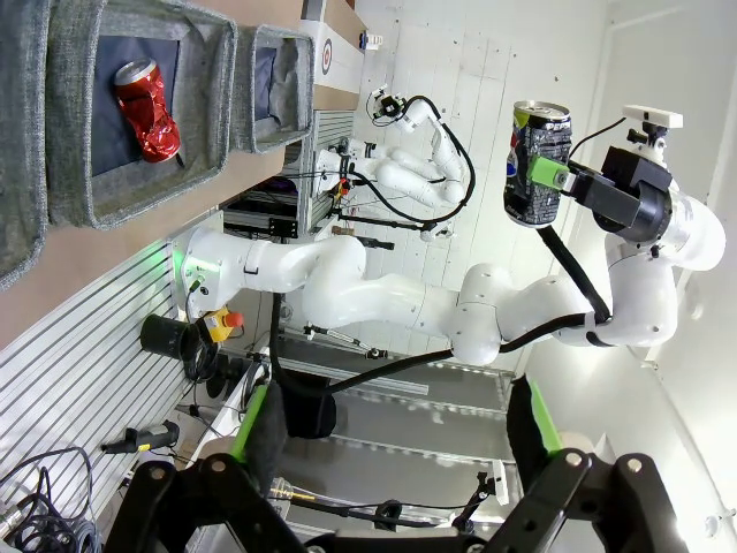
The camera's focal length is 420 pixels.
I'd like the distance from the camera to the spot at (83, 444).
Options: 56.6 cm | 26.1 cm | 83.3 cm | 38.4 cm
56.6 cm
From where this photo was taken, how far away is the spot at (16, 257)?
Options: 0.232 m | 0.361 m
0.232 m
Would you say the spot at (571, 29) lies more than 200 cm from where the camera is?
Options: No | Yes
Yes
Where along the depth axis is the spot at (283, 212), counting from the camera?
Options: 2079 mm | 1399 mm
2079 mm
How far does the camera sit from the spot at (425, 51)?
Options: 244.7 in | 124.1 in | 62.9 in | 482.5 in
124.1 in
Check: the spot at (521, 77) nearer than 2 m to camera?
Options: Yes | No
No
